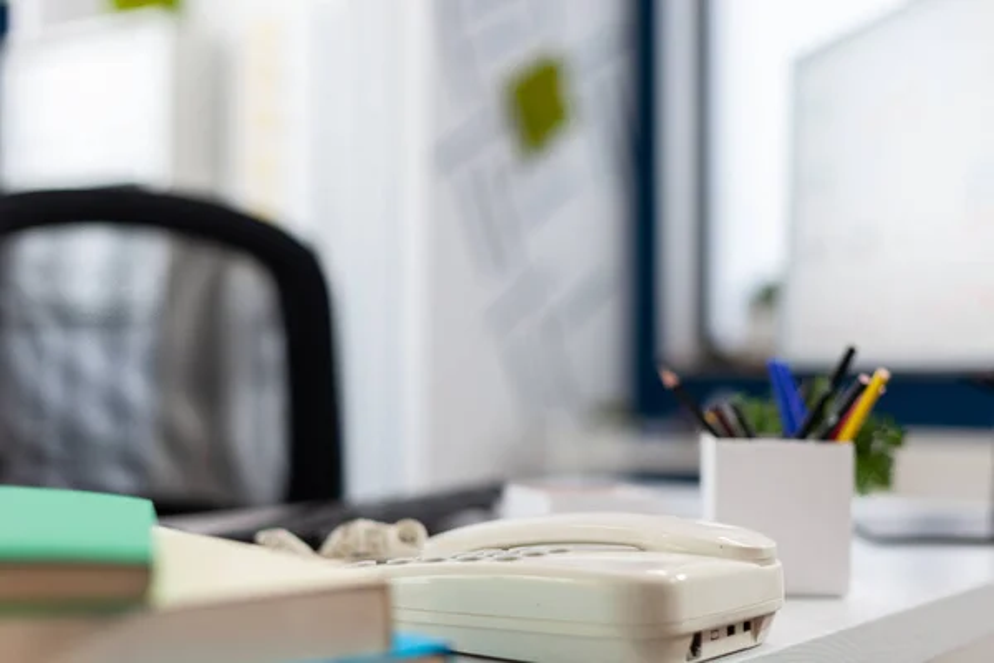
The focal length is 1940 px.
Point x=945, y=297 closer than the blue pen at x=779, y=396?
No

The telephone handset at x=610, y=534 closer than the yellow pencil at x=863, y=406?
Yes

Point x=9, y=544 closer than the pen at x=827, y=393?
Yes

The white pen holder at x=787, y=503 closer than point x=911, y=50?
Yes

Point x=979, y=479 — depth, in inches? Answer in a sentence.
Point x=979, y=479 sits 68.6 inches from the camera.

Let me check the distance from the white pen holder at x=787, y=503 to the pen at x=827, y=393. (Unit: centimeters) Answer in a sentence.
From the white pen holder at x=787, y=503 to the pen at x=827, y=393 it is 7.1 centimeters.

